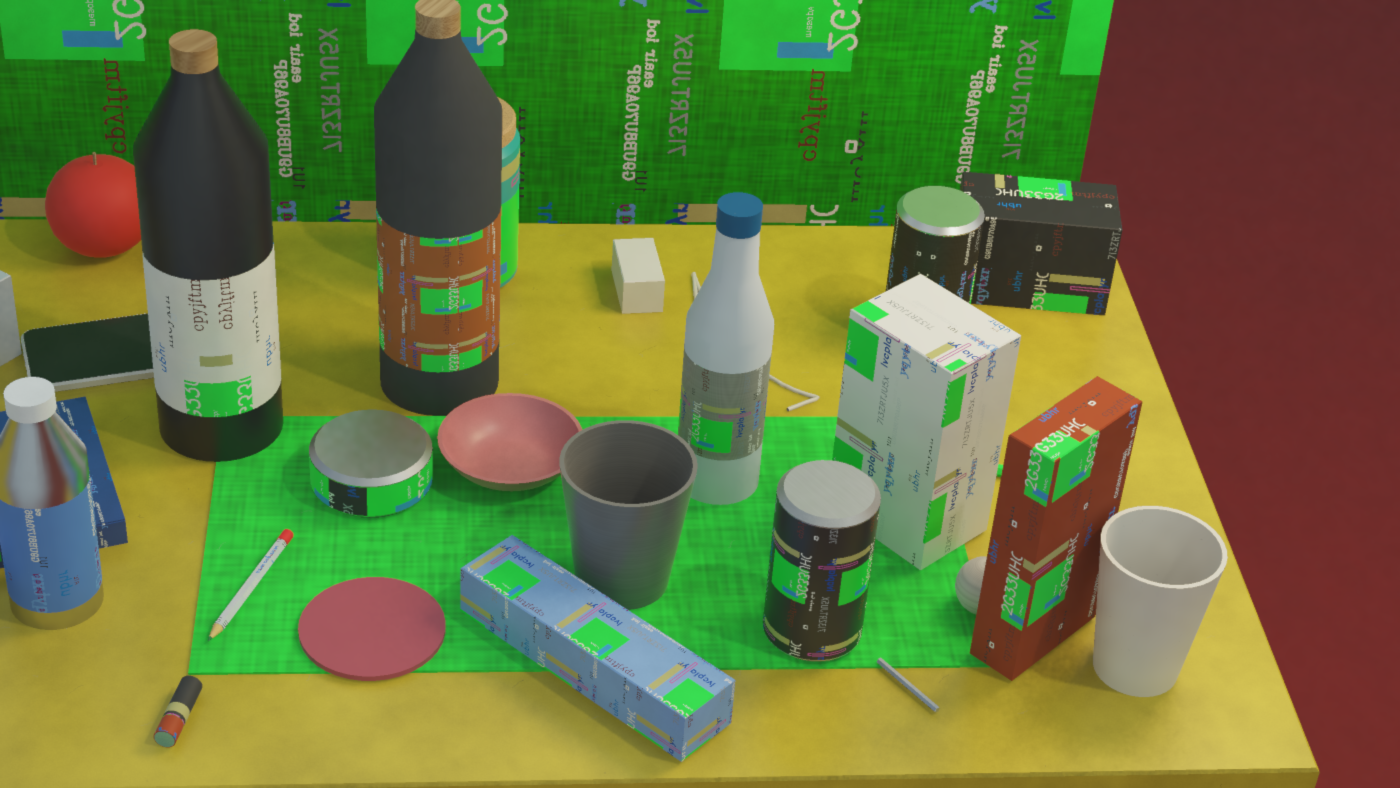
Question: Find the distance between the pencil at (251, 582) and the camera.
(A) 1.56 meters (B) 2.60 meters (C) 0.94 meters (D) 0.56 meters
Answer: A

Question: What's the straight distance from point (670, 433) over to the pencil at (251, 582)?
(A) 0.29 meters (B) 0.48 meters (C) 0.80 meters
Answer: A

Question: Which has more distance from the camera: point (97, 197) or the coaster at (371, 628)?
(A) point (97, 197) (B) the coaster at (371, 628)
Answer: A

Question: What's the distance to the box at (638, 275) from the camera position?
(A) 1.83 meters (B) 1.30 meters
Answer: A

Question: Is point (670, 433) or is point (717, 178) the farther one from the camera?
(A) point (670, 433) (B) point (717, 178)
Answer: B

